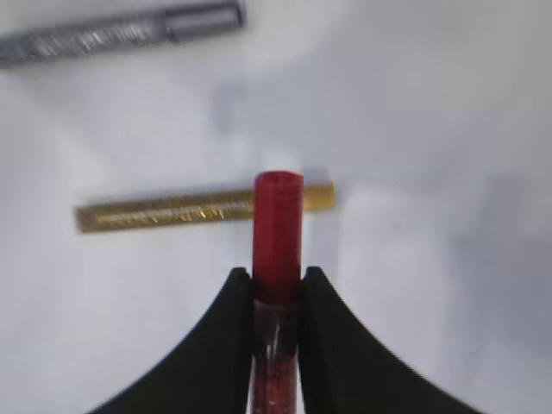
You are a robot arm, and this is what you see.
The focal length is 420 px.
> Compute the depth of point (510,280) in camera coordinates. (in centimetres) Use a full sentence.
The distance from the camera to point (510,280) comes out to 19.1 cm.
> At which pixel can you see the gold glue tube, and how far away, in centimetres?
(203,209), 19.5 cm
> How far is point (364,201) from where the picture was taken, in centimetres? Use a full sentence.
Relative to the camera, point (364,201) sits at a depth of 19.0 cm.
